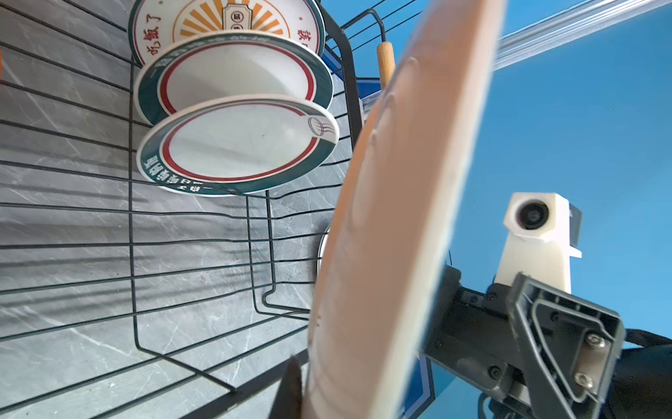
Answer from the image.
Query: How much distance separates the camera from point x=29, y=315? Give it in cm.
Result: About 19.0 cm
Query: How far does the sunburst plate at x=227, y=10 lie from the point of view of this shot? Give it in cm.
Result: About 23.9 cm
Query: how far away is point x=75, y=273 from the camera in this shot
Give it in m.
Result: About 0.215 m
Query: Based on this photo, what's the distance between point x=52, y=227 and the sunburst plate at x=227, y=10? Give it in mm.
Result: About 213 mm
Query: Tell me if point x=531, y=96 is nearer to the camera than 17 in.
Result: No
